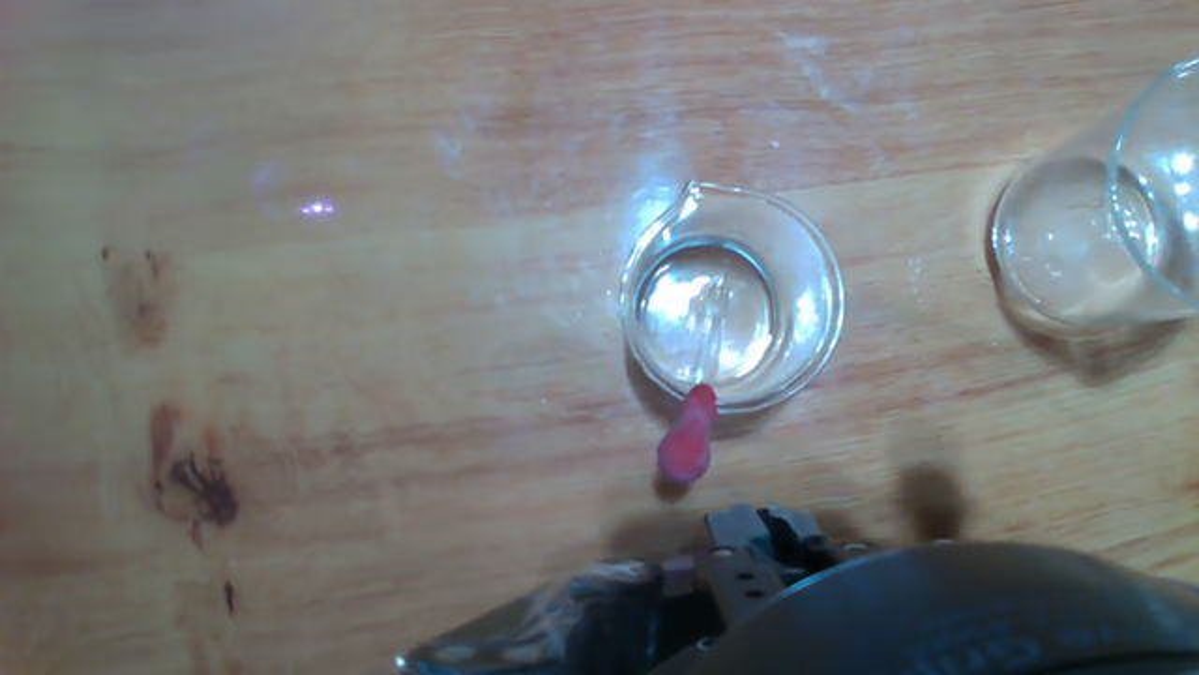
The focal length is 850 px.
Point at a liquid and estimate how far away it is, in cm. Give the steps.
Location: (705, 299)
Endpoints: (637, 313), (774, 313)
Apparent size = 774 - 637 = 137 px
True size: about 5.7 cm
Distance from the camera = focal length * true size / apparent size = 850 * 5.7 / 137 = 35.4 cm
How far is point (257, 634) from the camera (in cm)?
35.9
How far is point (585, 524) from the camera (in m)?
0.355
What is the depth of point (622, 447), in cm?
35.6
